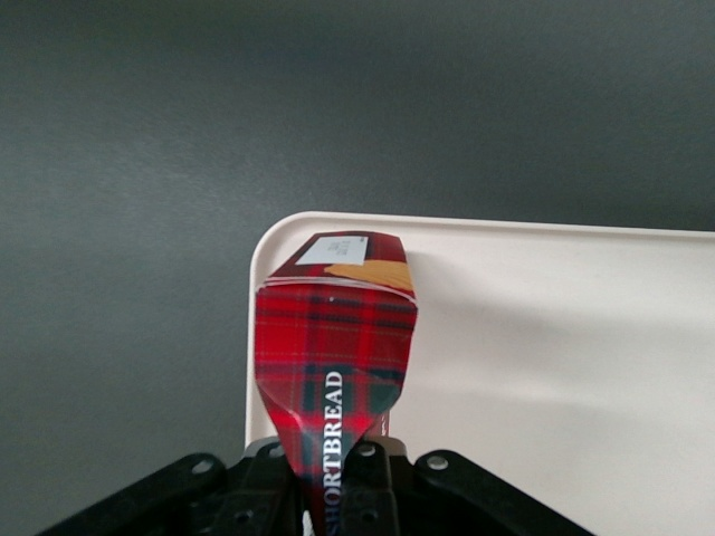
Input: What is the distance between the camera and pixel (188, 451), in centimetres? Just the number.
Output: 26
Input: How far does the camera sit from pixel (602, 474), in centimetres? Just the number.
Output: 26
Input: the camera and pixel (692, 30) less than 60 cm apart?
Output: Yep.
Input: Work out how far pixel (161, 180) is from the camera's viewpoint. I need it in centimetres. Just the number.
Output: 25
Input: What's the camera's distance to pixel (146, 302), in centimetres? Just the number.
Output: 26
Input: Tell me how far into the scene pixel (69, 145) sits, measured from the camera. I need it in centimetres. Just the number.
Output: 25
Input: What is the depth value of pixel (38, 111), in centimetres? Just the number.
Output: 25
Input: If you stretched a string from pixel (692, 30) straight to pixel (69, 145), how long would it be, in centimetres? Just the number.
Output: 36
